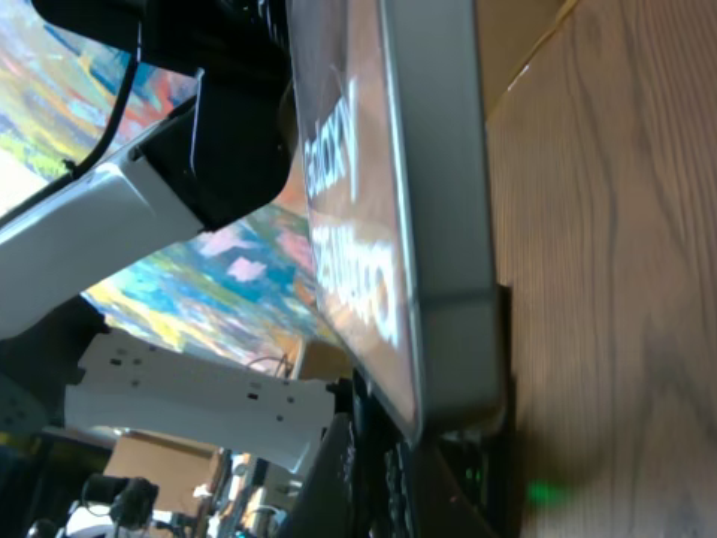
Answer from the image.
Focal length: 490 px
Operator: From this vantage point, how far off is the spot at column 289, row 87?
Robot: 9.3 inches
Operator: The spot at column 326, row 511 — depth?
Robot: 2.4 inches
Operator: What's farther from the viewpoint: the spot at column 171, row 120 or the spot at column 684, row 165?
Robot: The spot at column 684, row 165
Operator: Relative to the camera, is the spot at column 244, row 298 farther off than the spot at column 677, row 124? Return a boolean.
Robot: True
